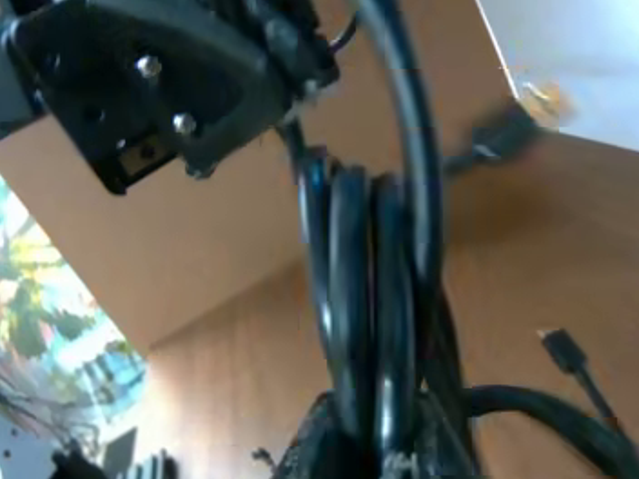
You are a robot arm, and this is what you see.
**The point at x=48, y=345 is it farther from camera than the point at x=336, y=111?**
yes

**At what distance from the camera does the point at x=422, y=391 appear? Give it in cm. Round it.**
It's 10 cm away.

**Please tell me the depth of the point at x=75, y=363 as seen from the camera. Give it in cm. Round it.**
Approximately 280 cm.

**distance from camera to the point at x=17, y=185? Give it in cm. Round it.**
Roughly 95 cm from the viewpoint.

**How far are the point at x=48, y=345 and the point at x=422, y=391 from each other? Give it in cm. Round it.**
294 cm

